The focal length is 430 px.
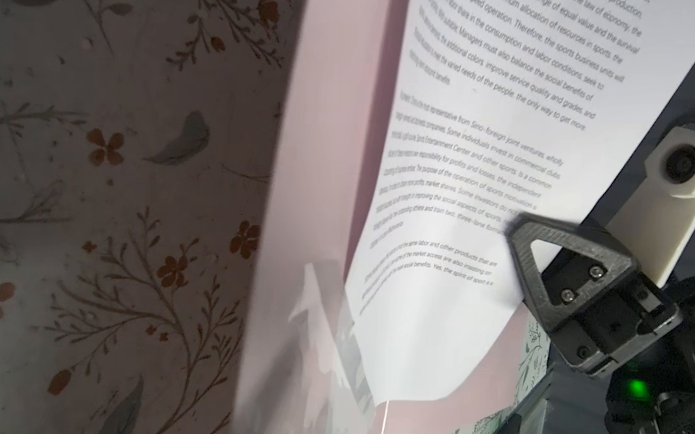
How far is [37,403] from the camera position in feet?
0.459

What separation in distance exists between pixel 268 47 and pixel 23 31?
3.50 inches

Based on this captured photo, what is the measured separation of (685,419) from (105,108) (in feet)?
1.289

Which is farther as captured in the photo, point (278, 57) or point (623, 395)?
point (623, 395)

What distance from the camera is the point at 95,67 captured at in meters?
0.142

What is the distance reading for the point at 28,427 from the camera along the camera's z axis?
5.46 inches

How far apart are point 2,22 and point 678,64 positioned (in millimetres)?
271

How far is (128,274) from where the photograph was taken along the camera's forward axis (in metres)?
0.157

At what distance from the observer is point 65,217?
140 mm

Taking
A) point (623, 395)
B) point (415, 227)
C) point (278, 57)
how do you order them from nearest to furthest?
1. point (278, 57)
2. point (415, 227)
3. point (623, 395)

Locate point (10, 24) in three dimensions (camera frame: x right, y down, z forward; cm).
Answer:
(-9.4, -5.0, 12.4)

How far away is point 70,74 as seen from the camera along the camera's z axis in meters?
0.136

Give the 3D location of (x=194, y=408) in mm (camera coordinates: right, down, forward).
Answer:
(-67, 79, 186)

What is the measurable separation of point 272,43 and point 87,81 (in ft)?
0.258

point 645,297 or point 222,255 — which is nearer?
point 222,255

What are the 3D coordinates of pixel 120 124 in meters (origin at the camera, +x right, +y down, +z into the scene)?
(-0.077, -0.029, 0.149)

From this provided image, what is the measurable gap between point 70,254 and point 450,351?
227 millimetres

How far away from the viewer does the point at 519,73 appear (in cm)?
19.8

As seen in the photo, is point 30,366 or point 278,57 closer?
point 30,366

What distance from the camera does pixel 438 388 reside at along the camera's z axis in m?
0.302

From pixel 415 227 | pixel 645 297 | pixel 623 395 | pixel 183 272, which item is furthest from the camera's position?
pixel 623 395

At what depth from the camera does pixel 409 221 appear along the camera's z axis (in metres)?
0.214

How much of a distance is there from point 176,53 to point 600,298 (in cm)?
26.1
